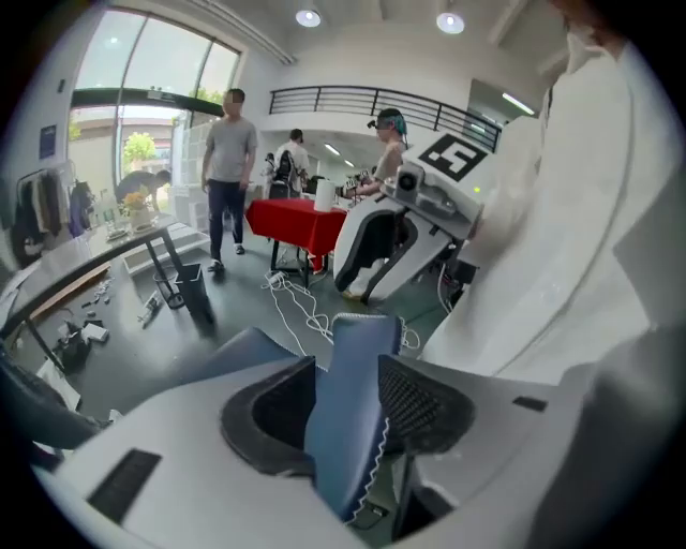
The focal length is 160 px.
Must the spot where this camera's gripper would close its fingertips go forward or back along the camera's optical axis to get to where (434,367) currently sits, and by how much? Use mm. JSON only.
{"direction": "back", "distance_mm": 43}

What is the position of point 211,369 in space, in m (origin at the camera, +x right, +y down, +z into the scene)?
(-0.425, 0.301, 0.385)

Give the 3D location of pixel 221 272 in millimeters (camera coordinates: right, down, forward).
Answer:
(-1348, -25, 1513)

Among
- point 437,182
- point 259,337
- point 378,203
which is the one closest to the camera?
point 437,182

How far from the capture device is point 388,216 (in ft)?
0.51

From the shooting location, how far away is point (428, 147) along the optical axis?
0.13 meters

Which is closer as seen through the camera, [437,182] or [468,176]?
[468,176]

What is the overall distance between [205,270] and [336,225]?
1529mm

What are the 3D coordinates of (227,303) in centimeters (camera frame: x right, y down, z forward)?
(-100.3, 24.7, 119.7)

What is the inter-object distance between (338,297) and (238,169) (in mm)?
1680

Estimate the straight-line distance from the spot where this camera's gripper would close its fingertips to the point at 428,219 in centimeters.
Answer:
13.0

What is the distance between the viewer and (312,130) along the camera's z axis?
3.31 metres

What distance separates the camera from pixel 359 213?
16.0 cm

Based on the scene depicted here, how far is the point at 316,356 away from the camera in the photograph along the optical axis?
100.0 centimetres

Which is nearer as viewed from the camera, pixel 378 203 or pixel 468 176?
pixel 468 176

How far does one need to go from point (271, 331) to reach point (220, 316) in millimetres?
453

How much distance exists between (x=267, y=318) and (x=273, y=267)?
2.179 feet

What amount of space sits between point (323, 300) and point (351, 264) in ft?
4.56

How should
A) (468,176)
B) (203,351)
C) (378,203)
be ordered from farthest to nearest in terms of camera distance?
1. (203,351)
2. (378,203)
3. (468,176)

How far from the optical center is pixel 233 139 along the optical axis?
44.43 inches

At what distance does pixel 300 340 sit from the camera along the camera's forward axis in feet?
3.56

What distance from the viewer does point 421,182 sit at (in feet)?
0.43

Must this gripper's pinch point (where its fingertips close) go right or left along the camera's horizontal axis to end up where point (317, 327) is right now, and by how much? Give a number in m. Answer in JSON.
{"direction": "left", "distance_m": 0.220}

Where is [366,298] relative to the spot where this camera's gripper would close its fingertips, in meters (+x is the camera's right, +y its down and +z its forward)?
(0.008, -0.035, 0.015)

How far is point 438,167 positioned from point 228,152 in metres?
1.98

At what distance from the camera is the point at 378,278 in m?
0.13

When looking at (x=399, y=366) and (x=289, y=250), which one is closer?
(x=399, y=366)
